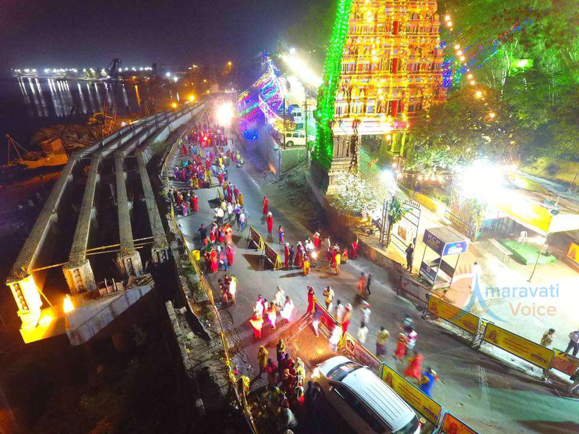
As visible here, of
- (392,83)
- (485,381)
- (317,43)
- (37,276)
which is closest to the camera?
(485,381)

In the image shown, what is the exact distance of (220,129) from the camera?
1742 inches

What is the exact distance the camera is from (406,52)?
19141mm

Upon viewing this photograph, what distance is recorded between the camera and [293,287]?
13.4m

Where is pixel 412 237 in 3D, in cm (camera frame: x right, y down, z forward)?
(653, 107, 1625)

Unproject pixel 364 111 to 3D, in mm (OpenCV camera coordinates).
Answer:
(4948, -6976, 20219)

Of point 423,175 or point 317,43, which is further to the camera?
point 317,43

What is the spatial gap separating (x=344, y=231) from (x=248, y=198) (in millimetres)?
8953

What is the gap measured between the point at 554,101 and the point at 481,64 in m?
6.18

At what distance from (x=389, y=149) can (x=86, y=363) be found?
24.4 meters

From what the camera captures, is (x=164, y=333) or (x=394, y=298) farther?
(x=394, y=298)

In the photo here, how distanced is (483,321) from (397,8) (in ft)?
58.7

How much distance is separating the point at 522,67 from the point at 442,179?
8.45 meters

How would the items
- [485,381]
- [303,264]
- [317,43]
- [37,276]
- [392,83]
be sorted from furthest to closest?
[317,43] > [392,83] > [303,264] > [37,276] > [485,381]

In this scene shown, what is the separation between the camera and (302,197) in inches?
926

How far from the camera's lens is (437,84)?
19953 mm

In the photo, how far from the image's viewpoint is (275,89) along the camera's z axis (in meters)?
40.4

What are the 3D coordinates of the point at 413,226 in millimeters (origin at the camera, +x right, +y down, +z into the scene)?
(6779, 511, 16781)

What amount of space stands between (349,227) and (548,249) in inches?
397

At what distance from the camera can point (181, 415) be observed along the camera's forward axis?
802cm

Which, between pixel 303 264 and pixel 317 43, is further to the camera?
pixel 317 43

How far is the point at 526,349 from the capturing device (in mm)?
9375

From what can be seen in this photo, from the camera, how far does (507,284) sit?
1378 cm
